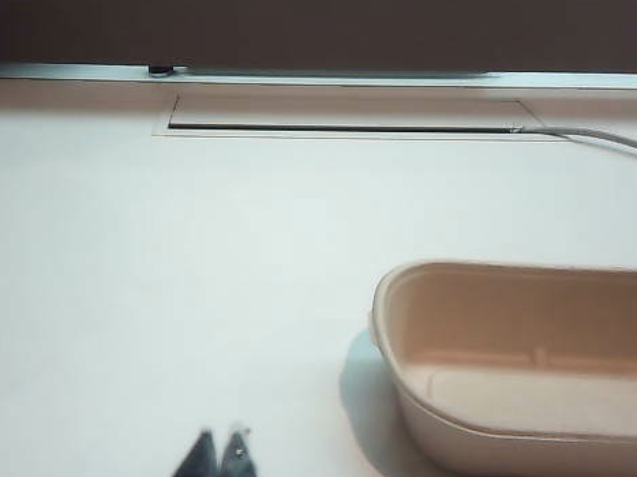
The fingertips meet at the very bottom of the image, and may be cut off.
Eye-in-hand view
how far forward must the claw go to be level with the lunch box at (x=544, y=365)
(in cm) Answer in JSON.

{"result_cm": 18.5}

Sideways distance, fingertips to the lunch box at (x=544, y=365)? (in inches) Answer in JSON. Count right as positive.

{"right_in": 5.7}

